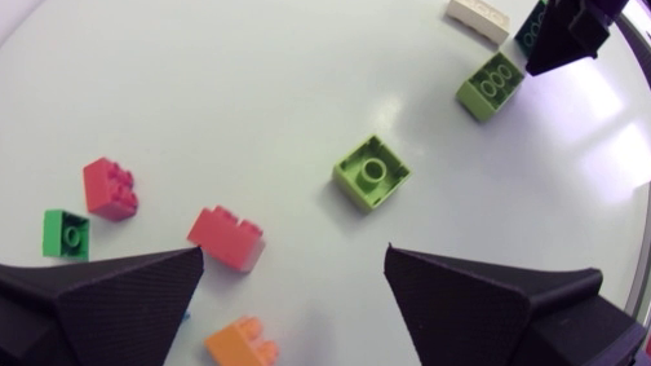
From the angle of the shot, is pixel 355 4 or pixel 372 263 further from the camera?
pixel 355 4

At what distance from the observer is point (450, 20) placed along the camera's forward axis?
22.9 cm

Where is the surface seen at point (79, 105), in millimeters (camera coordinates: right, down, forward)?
(-211, -68, 181)

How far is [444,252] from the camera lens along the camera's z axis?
6.57 inches

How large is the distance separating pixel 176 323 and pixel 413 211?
5.56 inches

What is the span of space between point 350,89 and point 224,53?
0.101 m

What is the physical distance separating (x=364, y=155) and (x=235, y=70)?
0.113 m

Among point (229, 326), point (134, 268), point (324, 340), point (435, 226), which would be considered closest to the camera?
point (134, 268)

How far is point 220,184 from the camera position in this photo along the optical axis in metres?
0.170

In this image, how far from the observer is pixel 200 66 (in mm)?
196

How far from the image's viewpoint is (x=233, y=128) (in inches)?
7.15

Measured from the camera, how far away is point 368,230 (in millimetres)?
168

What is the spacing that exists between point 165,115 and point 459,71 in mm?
228

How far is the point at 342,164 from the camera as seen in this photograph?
158 millimetres

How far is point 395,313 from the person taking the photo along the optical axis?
15.5cm

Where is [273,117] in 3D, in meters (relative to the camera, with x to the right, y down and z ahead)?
(-0.034, -0.043, 0.186)

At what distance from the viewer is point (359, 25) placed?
216mm

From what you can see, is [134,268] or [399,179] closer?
[134,268]

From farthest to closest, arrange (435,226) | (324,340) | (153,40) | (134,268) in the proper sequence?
(153,40) > (435,226) > (324,340) > (134,268)

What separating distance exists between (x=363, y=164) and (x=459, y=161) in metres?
0.077

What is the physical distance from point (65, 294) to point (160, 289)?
0.040 m

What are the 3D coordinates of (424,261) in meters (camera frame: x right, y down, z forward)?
(0.032, 0.025, 0.089)

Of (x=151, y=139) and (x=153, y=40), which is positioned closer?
(x=151, y=139)
